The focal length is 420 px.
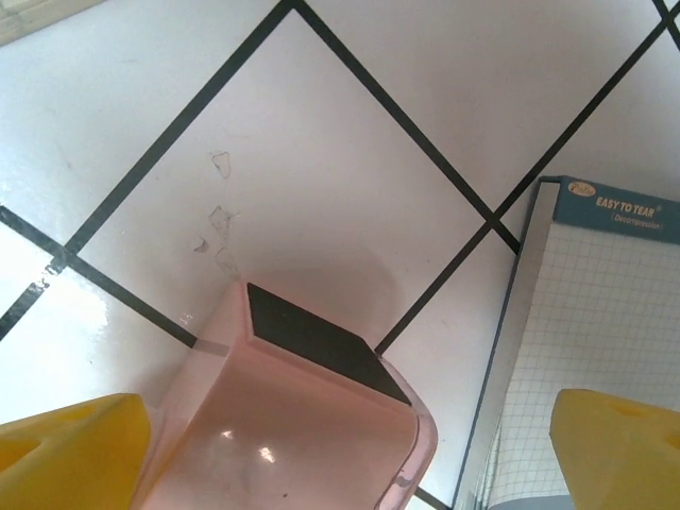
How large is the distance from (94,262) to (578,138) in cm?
17.2

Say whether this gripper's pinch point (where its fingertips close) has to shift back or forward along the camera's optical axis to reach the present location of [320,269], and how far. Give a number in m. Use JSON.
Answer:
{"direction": "forward", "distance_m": 0.048}

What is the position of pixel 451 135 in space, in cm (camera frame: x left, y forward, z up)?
(-3.8, 14.3, 4.2)

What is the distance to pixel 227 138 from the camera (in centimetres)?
12.4

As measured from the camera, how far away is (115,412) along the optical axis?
0.082 m

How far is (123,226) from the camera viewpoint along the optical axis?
0.122m

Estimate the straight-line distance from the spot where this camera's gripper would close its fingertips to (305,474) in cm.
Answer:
1.7

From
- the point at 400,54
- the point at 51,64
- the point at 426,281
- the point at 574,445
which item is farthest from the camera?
the point at 426,281

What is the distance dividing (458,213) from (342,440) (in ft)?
0.297

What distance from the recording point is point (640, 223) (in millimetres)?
156

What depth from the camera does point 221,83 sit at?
0.395 ft

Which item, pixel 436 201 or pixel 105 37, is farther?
pixel 436 201

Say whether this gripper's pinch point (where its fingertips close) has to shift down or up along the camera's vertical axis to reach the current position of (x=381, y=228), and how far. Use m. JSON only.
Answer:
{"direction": "up", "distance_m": 0.045}

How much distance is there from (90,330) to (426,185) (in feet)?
0.383

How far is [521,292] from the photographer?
0.520ft

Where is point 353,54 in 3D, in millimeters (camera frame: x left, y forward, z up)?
(-4, 128, 63)

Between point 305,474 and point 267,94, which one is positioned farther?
point 267,94

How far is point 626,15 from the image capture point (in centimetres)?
15.0

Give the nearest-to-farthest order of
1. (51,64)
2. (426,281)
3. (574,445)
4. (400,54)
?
(574,445) < (51,64) < (400,54) < (426,281)

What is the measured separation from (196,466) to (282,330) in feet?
0.115

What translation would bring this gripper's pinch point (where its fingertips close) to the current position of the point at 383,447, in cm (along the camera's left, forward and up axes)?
(-0.8, 0.4, -0.9)

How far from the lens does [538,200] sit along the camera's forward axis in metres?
0.154

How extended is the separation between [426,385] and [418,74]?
112 mm

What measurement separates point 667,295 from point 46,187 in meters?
0.227

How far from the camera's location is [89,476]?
0.245 ft

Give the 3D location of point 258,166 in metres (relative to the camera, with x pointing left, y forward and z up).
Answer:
(0.025, 0.128, 0.028)

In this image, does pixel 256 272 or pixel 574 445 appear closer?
pixel 574 445
